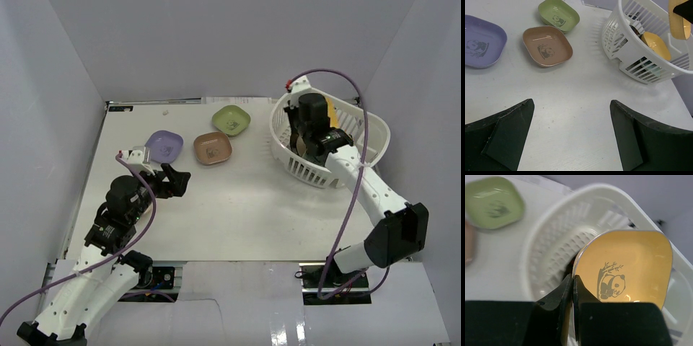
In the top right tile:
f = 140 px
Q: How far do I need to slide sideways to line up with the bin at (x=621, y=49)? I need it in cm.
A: Right 16.2 centimetres
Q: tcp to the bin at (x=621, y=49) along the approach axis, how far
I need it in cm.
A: 32.8 centimetres
